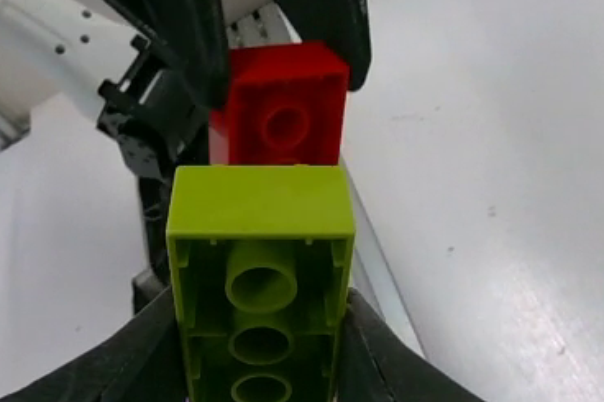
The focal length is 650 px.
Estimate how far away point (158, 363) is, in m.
0.108
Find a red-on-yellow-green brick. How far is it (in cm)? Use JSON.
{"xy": [261, 235], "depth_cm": 10.9}
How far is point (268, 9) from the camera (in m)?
0.747
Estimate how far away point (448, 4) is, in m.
0.599
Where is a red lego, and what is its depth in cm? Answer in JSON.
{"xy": [279, 117], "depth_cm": 16.4}
